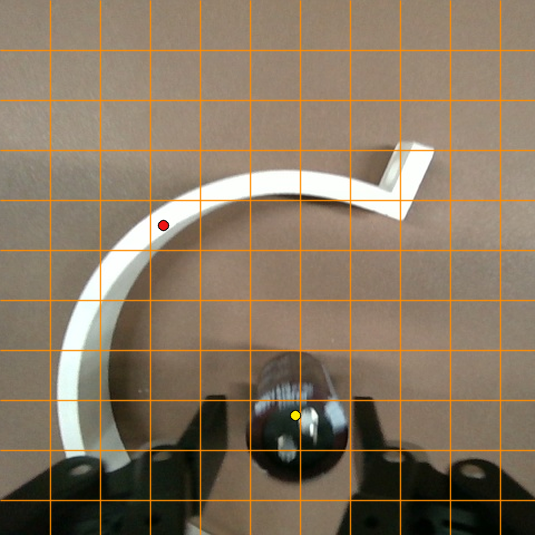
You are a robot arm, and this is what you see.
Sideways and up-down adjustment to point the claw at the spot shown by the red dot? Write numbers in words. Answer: left: four centimetres, then up: eight centimetres
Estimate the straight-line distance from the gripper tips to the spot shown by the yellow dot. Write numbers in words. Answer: five centimetres
